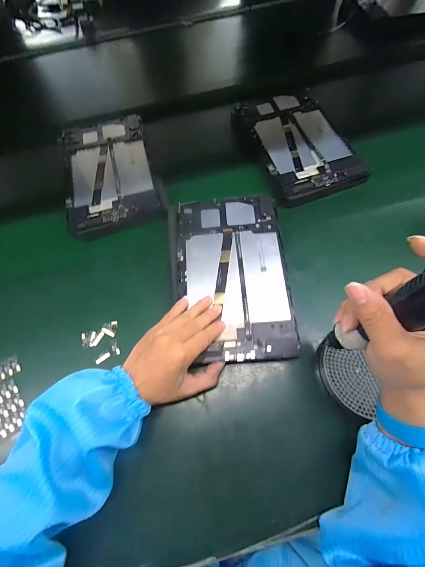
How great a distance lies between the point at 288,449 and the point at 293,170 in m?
0.405

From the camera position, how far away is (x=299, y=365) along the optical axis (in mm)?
361

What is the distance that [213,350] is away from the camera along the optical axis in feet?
1.149

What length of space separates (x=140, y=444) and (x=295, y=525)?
189mm

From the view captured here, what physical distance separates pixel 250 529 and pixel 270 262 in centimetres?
30.8

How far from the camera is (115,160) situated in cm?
50.4

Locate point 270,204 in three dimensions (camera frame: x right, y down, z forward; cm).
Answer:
(8.6, -11.8, 42.7)

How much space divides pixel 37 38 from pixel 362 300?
1055mm

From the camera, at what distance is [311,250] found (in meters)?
0.430

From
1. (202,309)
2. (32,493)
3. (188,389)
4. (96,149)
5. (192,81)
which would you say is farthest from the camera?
(192,81)

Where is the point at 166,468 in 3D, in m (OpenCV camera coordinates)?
(-0.053, 0.216, 0.332)

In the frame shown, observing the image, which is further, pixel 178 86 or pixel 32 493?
pixel 178 86

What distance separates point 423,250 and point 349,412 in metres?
0.219

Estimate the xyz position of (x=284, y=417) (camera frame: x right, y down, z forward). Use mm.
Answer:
(88, 164, 348)

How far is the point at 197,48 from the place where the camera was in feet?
3.400

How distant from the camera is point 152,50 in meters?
1.073

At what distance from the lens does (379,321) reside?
0.677ft

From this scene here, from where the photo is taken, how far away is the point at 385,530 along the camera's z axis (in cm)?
26.4

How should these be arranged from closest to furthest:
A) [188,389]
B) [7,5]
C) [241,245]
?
[188,389] < [241,245] < [7,5]

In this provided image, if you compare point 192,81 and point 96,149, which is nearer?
point 96,149

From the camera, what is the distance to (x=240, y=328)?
360 mm

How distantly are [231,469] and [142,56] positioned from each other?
133.5 cm

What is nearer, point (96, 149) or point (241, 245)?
point (241, 245)
